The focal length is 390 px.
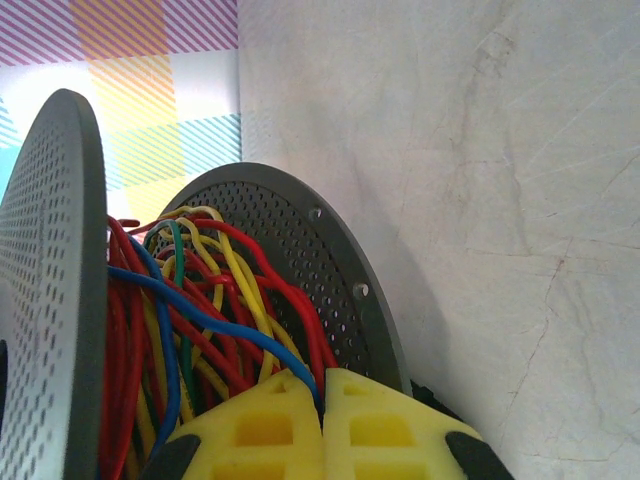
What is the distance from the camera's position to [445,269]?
0.859 ft

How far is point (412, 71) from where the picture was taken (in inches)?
9.34

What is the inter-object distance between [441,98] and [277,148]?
0.255 meters

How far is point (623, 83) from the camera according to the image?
0.482 feet

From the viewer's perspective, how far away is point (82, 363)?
0.205 ft

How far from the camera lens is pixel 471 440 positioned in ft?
0.200

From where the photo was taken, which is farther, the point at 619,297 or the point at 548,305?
the point at 548,305

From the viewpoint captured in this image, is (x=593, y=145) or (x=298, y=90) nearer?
(x=593, y=145)

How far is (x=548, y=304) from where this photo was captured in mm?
201

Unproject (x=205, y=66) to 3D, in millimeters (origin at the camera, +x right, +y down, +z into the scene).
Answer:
(-136, -217, 484)

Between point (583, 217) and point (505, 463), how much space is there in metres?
0.184

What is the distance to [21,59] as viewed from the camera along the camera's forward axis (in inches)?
15.48

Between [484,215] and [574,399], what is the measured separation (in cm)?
10.7

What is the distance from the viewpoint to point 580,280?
0.183 m

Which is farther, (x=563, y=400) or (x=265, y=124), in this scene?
(x=265, y=124)

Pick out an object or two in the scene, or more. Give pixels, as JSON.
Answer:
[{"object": "blue cable", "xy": [230, 325]}, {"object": "discs", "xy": [325, 265]}]

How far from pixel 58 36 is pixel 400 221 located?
0.391 metres

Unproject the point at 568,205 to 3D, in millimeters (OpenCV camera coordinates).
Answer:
(116, -16, 178)
